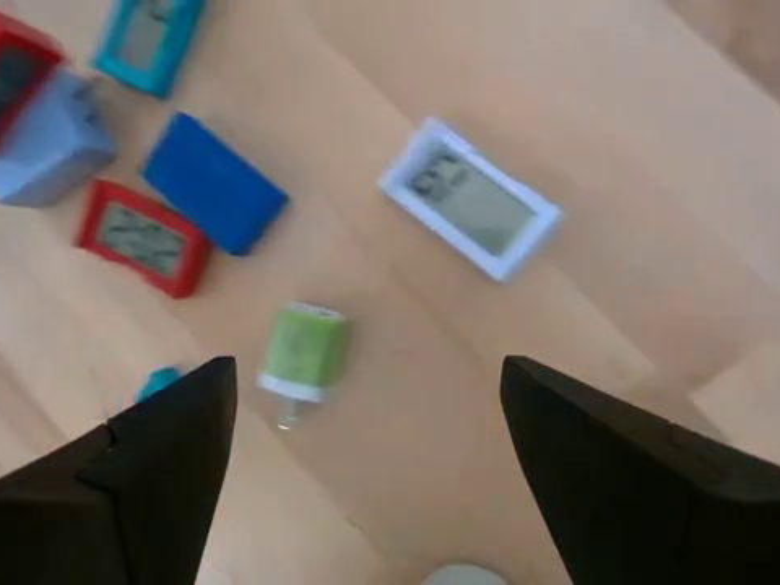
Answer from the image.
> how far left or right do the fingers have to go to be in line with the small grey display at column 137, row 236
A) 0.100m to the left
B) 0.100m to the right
A
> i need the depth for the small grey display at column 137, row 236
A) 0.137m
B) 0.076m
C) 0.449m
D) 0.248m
D
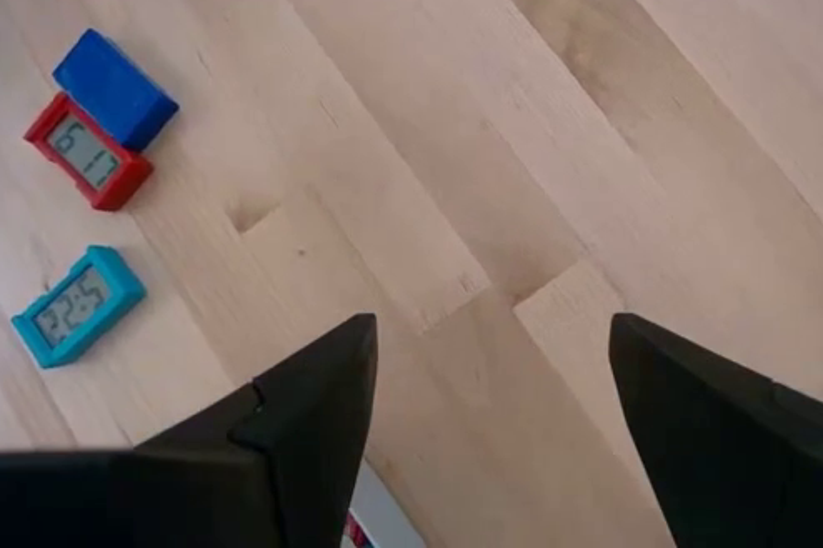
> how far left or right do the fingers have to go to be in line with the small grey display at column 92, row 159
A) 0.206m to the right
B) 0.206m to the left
B
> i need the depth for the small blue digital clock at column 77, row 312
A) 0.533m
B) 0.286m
B
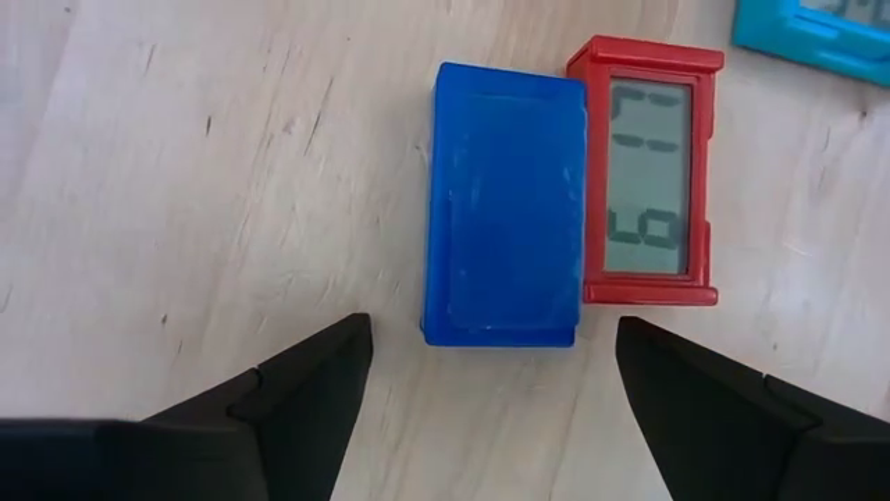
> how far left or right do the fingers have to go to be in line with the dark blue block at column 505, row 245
0.002m to the right
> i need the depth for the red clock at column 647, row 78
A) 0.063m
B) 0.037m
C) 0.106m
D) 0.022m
C
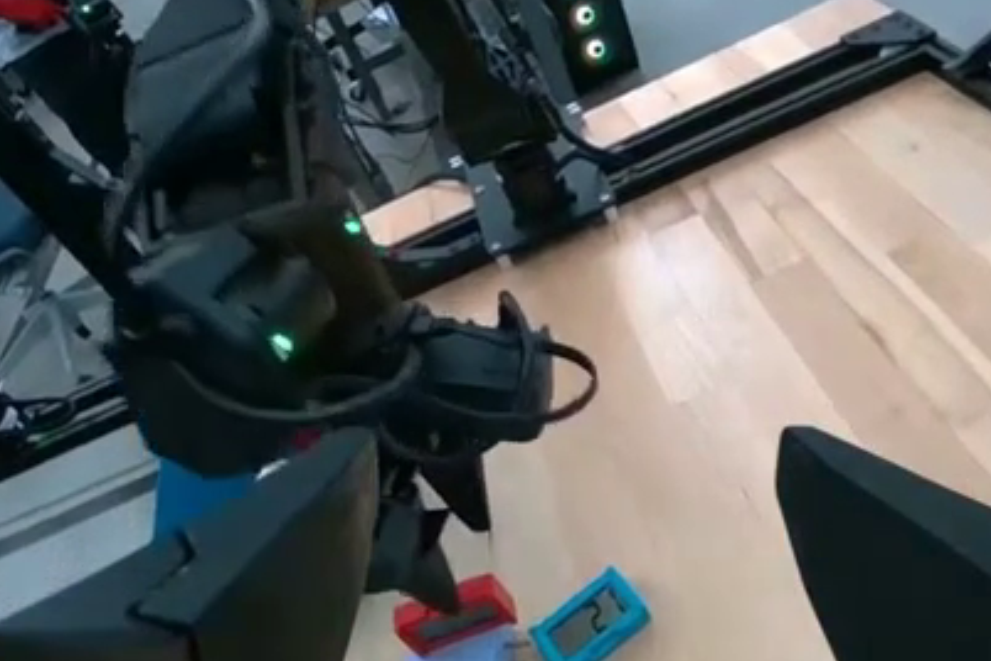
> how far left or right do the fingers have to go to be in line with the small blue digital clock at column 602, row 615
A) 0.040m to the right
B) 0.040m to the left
A
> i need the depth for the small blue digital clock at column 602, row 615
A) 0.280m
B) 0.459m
B
